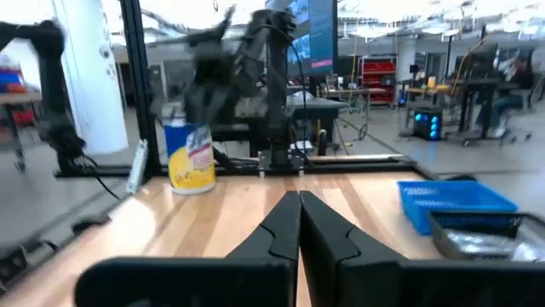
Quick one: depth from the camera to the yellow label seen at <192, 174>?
Close to 63.4 centimeters.
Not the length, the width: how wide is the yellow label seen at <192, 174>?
That'd be about 10.0 centimeters.
